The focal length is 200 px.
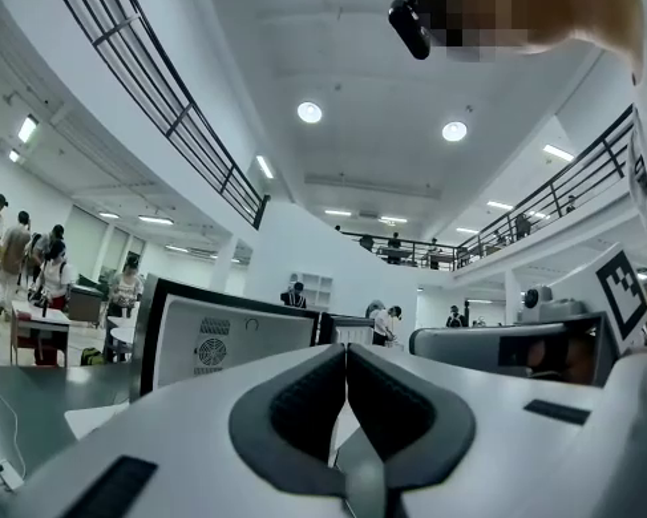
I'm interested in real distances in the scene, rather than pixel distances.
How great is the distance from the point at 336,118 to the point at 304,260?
320.5 cm

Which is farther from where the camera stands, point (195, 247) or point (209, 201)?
point (195, 247)

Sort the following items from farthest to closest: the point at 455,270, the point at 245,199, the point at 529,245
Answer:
the point at 455,270
the point at 245,199
the point at 529,245

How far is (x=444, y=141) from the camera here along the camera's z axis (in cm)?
351.5

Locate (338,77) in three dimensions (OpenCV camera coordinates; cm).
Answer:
(19.9, -330.9, 284.5)

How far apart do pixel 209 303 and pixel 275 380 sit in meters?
0.352

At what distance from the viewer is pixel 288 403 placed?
0.068m

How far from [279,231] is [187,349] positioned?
4.330 meters

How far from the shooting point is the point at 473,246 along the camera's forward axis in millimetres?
4799

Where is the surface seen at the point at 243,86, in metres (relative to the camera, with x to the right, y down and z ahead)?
(-1.600, -3.228, 2.957)

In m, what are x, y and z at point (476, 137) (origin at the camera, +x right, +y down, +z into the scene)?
(3.229, -2.580, 3.122)

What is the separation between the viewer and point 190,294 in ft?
1.101

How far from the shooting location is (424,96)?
108.58 inches

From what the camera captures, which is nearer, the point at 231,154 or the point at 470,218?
the point at 231,154

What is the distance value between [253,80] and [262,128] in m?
1.090

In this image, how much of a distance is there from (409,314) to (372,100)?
177.82 inches

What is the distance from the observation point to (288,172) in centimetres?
532.0

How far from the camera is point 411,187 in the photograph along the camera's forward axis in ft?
16.917

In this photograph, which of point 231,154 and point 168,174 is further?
point 231,154

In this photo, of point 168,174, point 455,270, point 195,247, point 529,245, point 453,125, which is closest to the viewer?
point 168,174

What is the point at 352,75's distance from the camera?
9.006 feet

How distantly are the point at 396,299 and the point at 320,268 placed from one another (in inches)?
70.95

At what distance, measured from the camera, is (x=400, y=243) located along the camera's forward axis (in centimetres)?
586.6
